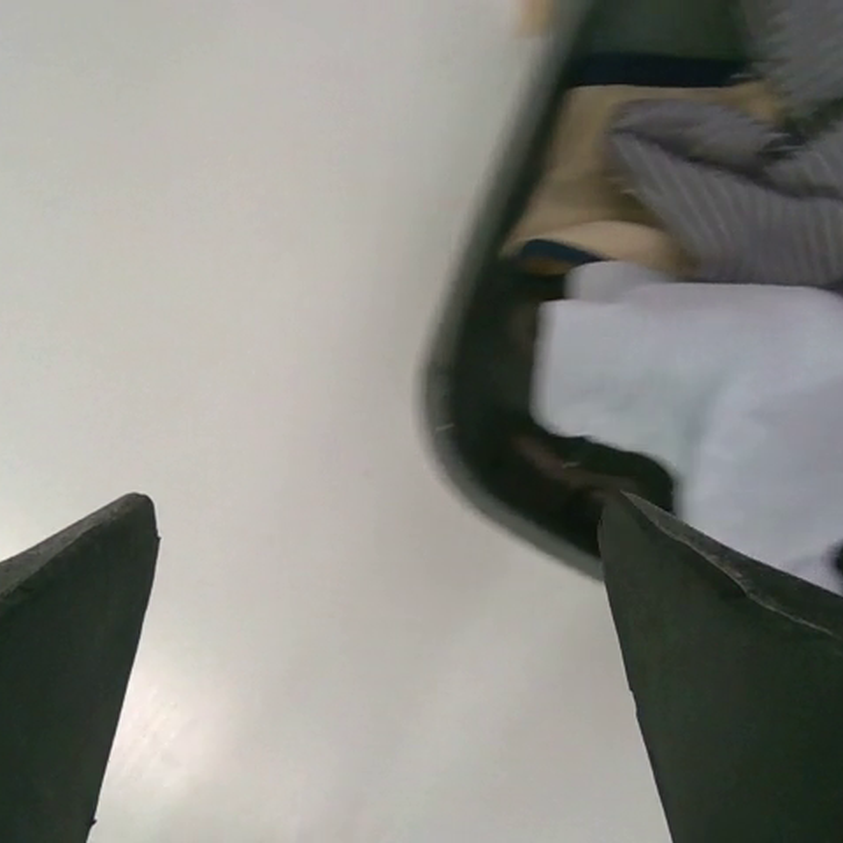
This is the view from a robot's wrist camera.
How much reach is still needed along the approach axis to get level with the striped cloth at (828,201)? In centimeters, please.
18.1 centimeters.

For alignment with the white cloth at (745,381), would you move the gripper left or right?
Right.

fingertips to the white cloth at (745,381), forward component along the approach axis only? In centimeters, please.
10.0 centimeters.

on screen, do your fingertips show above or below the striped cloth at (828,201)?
Below.

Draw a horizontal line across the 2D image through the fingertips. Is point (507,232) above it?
Yes.

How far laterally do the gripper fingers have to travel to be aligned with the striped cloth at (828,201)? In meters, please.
0.182 meters to the right.

